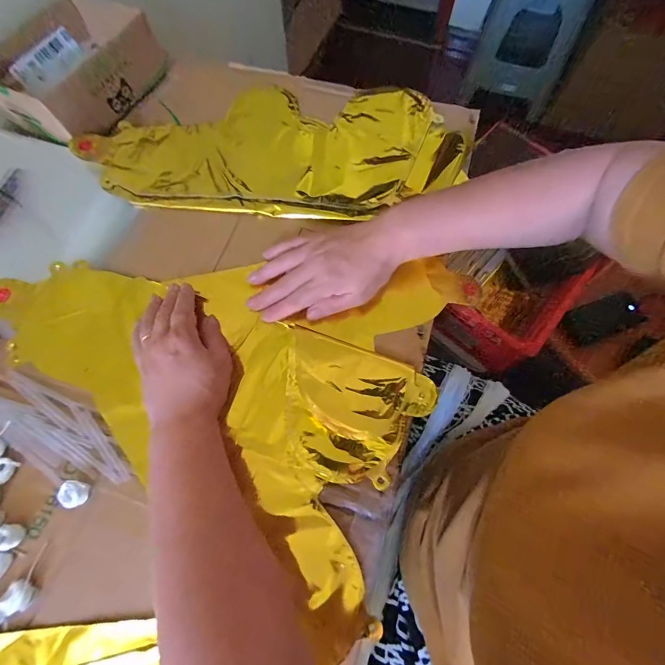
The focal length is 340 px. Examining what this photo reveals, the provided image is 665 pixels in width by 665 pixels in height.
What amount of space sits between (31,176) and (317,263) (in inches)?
15.59

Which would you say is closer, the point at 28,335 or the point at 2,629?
the point at 2,629

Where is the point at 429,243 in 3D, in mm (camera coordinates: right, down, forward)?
(95, -86, 332)

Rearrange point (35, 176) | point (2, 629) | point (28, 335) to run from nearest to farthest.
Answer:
point (2, 629)
point (28, 335)
point (35, 176)

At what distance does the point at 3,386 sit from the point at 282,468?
11.42 inches

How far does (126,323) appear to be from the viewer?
0.363 m

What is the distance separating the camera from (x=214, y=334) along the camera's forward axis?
0.343m

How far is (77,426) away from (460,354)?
2.362ft

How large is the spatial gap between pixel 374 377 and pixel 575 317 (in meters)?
0.597

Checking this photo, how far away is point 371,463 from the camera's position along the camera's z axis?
1.024 feet

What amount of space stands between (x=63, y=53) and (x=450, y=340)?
2.752 feet

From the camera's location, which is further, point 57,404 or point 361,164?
point 361,164

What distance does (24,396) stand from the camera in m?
0.334

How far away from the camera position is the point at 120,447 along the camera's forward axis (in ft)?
1.045

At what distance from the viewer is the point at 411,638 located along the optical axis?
0.415m

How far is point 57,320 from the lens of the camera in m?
0.352

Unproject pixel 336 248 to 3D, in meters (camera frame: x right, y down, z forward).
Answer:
(0.004, -0.081, 0.330)

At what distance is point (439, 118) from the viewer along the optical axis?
45.7cm

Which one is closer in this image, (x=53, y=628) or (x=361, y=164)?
(x=53, y=628)

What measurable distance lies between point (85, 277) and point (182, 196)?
0.142 metres

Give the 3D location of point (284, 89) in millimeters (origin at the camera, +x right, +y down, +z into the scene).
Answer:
(-68, -347, 487)

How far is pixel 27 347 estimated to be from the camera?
345 millimetres

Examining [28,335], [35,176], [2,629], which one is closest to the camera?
[2,629]
